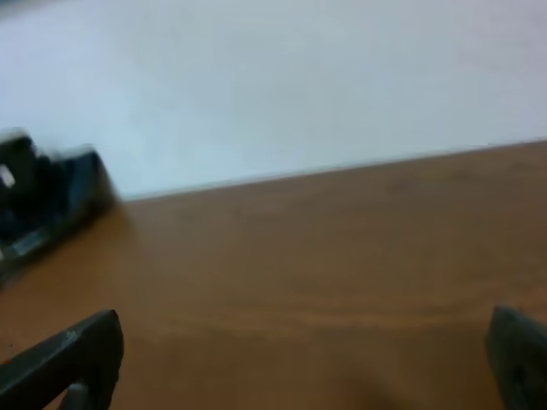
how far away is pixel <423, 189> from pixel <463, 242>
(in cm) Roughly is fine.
About 13 cm.
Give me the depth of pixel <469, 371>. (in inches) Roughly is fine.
About 10 in.
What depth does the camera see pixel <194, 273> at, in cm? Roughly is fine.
About 46 cm.
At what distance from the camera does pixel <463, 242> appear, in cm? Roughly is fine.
About 37 cm.
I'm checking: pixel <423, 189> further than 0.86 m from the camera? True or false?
False.
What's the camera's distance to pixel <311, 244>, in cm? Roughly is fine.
About 45 cm.
